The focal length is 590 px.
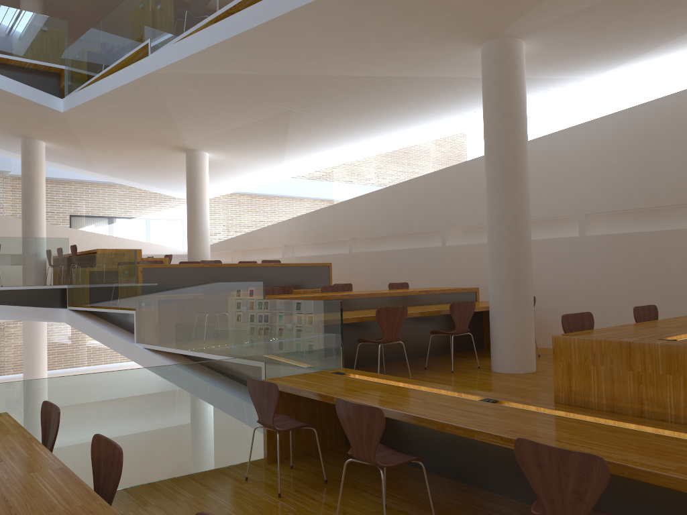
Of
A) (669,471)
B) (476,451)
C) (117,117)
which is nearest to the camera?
(669,471)

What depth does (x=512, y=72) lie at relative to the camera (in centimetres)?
578

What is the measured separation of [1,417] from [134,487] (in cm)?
99

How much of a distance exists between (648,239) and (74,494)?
20.5ft

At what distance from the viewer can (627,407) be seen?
305cm

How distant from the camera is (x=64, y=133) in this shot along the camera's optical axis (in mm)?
11049

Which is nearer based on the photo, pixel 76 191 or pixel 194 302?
pixel 194 302

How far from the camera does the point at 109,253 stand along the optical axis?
836 centimetres

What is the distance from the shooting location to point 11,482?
224cm

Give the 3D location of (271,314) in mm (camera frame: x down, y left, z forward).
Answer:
(538, 676, 5578)

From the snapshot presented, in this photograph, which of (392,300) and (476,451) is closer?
(476,451)

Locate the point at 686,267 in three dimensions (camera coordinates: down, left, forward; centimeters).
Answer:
(10, -359, 623)

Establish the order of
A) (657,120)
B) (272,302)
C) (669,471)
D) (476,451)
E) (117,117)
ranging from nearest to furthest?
(669,471) → (476,451) → (272,302) → (657,120) → (117,117)

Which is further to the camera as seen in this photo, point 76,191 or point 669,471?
point 76,191

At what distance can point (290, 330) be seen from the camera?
536cm

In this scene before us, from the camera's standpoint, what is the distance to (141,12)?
25.0ft

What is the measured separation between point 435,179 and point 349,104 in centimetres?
177

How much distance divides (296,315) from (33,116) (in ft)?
24.7

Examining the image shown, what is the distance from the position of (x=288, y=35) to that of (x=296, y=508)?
441 cm

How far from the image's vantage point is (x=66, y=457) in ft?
12.1

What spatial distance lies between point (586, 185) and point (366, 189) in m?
4.16

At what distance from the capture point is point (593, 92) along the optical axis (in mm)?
7154

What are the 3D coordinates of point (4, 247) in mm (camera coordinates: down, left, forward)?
(-148, 5172, 9073)
